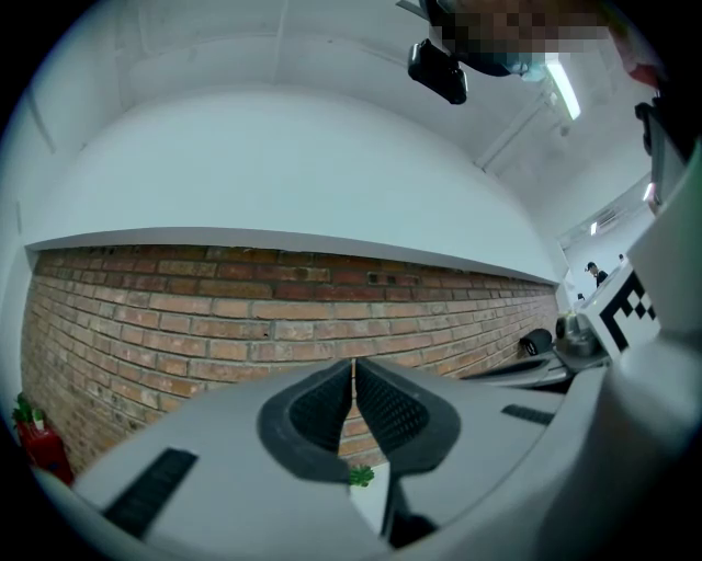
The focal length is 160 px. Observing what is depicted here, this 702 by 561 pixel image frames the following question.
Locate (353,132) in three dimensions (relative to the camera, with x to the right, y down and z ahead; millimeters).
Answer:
(16, -766, 691)

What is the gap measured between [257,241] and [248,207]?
9.2 cm

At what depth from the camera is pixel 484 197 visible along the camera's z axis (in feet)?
3.201

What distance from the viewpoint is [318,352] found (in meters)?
0.427

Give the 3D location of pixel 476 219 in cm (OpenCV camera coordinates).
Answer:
(69.2, -32.9, 75.4)

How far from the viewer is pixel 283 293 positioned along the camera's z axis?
1.498 feet

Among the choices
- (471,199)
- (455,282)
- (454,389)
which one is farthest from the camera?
(471,199)

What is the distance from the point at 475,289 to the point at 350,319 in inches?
27.15

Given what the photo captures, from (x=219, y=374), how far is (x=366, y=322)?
439 millimetres

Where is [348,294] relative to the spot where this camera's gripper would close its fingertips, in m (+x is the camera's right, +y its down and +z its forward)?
(-0.015, -0.007, 0.406)

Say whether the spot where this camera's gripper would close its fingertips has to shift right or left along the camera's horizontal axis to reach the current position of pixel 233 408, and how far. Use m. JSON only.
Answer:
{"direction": "left", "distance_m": 0.051}

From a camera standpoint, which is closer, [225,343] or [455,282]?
[225,343]

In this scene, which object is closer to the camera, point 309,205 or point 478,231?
point 309,205

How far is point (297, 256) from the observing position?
1.667ft

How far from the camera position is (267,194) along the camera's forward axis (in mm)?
398

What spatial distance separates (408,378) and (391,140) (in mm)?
1132

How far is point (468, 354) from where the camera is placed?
0.580 metres

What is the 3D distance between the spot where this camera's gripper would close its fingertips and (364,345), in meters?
0.392

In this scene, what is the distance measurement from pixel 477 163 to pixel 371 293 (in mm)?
2073

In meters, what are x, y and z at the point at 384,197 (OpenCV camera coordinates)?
(0.118, -0.285, 0.537)

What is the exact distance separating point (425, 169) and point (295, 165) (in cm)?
69.3

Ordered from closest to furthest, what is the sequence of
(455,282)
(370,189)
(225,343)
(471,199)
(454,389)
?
(454,389) < (225,343) < (370,189) < (455,282) < (471,199)

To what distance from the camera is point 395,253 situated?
1.698ft

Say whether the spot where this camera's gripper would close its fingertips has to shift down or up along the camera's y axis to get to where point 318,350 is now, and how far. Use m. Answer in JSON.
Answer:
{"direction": "down", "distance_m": 0.142}

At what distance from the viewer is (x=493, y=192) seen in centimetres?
117.3

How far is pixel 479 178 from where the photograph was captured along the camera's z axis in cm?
117.8

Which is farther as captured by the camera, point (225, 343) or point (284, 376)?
point (225, 343)
